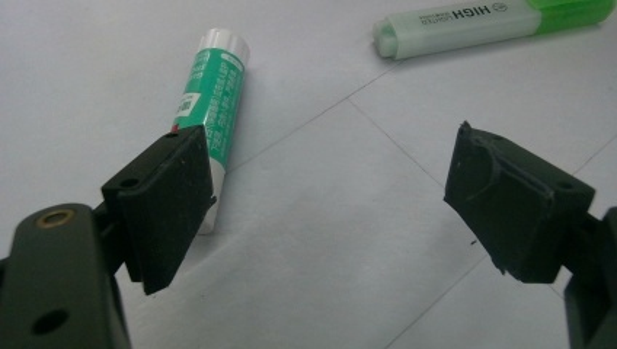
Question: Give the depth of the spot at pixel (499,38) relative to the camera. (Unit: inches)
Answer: Somewhere near 6.4 in.

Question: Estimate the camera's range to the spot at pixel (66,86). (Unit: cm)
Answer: 17.5 cm or so.

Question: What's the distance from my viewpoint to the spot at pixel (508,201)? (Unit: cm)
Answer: Its depth is about 7.5 cm.

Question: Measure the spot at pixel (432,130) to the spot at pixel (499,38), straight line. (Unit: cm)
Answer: 6.7 cm or so.

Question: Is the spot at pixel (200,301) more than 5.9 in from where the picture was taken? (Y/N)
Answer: N

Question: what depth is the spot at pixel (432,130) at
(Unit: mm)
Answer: Its depth is about 146 mm.

